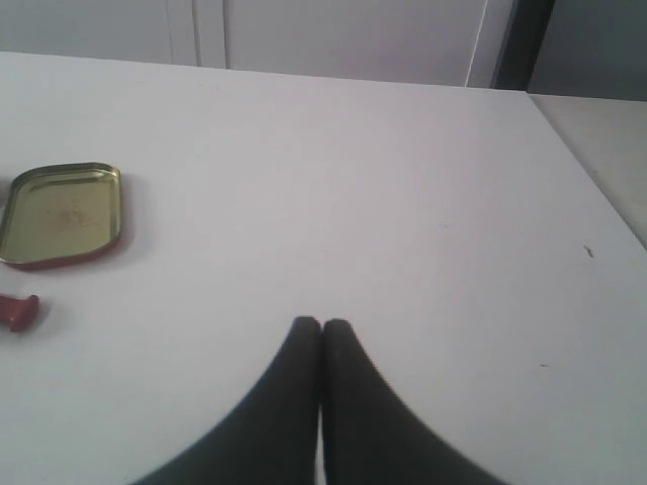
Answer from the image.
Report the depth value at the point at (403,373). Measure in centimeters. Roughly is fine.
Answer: About 30 cm.
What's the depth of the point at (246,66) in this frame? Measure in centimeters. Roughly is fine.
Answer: Its depth is about 83 cm.
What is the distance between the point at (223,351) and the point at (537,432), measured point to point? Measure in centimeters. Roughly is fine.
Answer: They're about 19 cm apart.
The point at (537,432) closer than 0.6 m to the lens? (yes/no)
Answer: Yes
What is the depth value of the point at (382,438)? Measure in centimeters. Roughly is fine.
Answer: The depth is 6 cm.
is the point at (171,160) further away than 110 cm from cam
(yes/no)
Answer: No
